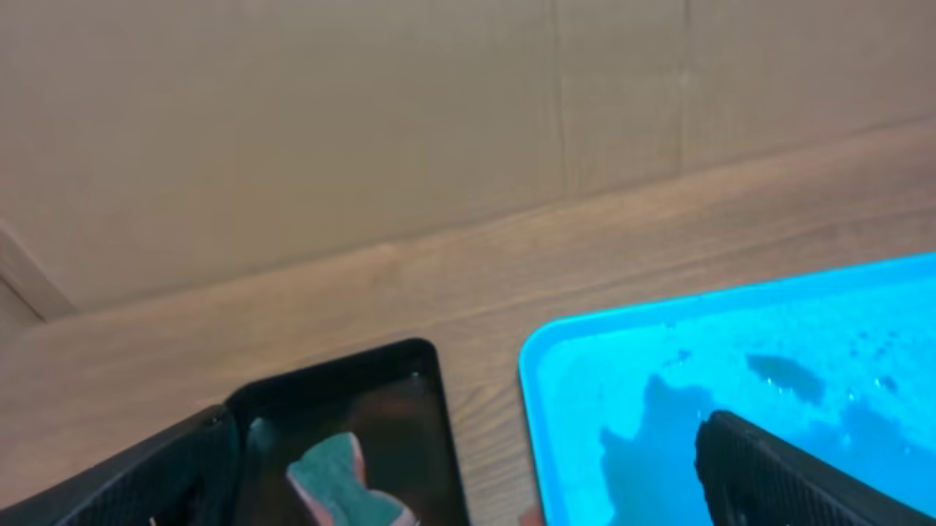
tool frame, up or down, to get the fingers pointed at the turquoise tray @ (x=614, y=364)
Down.

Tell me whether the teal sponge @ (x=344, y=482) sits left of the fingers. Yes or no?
Yes.

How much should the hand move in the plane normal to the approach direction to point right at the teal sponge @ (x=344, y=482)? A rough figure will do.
9 cm left, 21 cm down.

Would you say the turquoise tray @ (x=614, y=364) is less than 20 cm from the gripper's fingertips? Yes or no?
No.

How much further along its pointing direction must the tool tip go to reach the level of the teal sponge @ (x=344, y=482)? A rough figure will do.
16 cm.

